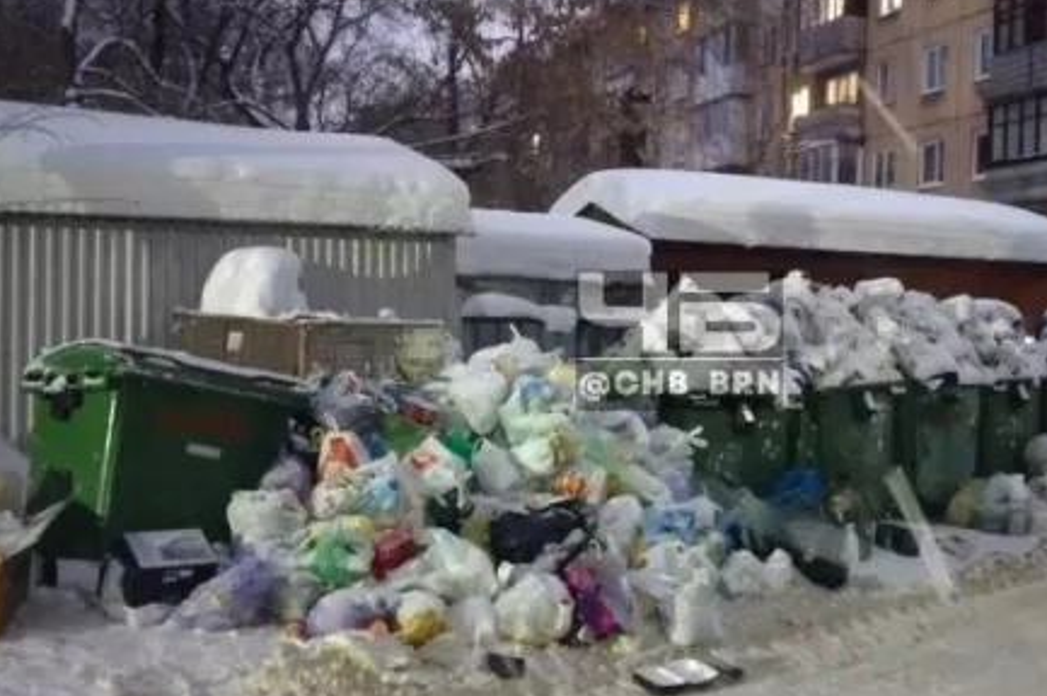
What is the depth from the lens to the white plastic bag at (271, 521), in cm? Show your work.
Edges: (226, 517), (306, 517)
Actual size across the line of sight ≈ 39.1 cm
Size in the image = 306 - 226 = 80 px
Focal length ≈ 1390 px
Distance = focal length · actual size / size in the image = 1390 · 39.1 / 80 = 679.4 cm
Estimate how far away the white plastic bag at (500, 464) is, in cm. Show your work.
Edges: (491, 440), (491, 494)
Actual size across the line of sight ≈ 28.6 cm
Size in the image = 494 - 440 = 54 px
Distance = focal length · actual size / size in the image = 1390 · 28.6 / 54 = 736.2 cm
